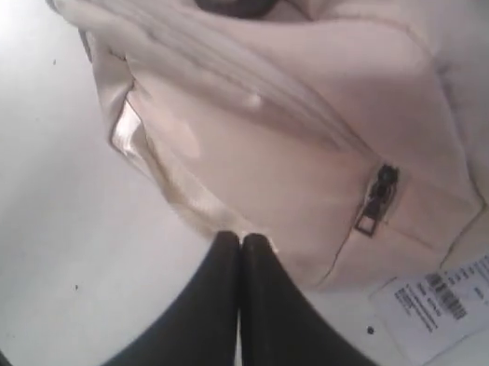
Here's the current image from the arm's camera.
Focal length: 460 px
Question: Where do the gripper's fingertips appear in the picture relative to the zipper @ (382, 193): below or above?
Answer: below

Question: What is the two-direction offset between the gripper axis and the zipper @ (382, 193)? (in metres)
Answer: right: 0.08 m; down: 0.04 m

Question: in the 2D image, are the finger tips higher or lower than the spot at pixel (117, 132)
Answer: lower

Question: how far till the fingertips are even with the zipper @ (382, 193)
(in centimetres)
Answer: 13 cm

